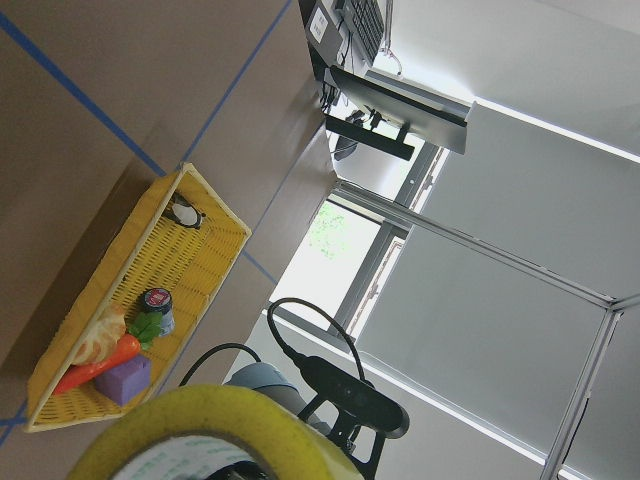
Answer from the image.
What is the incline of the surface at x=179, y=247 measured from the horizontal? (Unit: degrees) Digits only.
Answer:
4
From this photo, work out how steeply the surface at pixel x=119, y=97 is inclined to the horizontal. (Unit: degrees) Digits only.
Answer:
0
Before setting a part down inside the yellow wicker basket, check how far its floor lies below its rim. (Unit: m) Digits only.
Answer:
0.066
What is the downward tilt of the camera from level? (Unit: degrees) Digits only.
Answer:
14
